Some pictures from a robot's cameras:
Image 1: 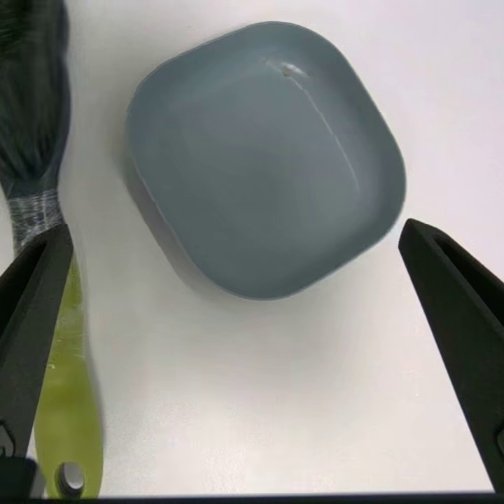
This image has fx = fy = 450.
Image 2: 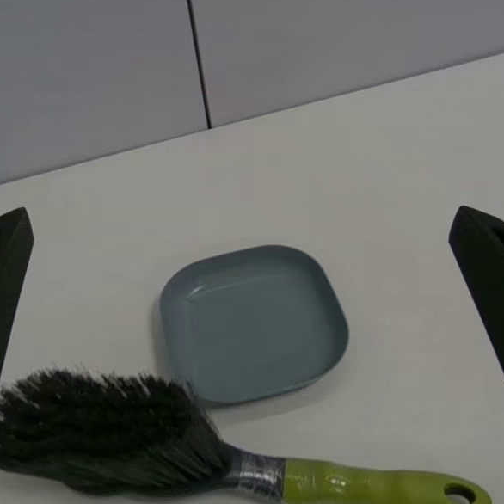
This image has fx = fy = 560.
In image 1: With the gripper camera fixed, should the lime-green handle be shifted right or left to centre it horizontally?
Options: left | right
right
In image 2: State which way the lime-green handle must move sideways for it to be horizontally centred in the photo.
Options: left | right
left
